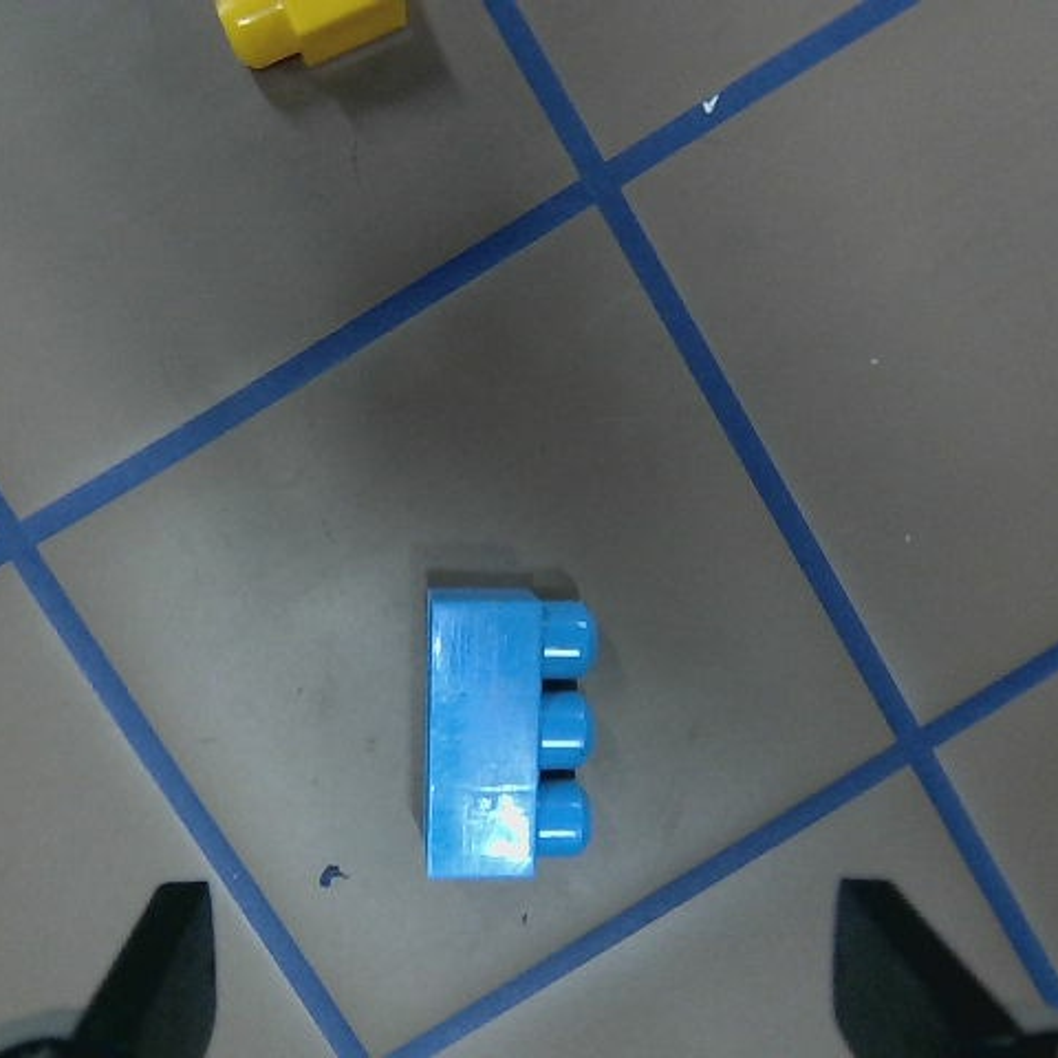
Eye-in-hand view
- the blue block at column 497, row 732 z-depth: 13 in
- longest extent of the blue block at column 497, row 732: 4 in
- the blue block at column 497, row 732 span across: 2 in
